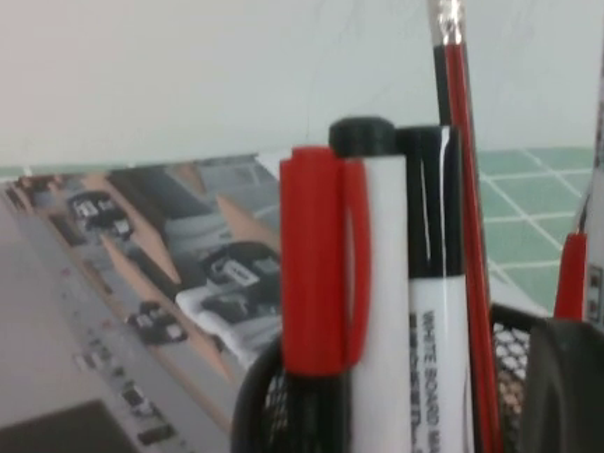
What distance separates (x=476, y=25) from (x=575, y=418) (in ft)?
1.27

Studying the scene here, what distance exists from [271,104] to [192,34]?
5.7 centimetres

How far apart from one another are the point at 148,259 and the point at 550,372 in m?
0.26

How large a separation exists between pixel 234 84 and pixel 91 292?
0.14 meters

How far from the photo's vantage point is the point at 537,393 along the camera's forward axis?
103 mm

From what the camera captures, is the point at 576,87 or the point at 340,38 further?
the point at 576,87

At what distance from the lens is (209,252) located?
34.9 cm

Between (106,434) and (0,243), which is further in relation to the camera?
(0,243)

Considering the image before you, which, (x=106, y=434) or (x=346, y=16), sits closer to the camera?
(x=106, y=434)

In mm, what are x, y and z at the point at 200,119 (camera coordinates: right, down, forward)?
(-50, -53, 415)

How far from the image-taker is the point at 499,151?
504 mm

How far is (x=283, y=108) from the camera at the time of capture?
42.8cm

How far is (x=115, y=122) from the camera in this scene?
400mm

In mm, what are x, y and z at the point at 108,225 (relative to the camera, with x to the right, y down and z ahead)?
(-81, 0, 355)

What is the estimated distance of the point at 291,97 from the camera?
16.79 inches

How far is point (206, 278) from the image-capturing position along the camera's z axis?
33.3cm

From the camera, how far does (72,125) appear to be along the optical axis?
393 millimetres

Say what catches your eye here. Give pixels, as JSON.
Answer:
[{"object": "whiteboard marker", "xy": [431, 278]}, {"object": "red-capped pen", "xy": [318, 263]}]
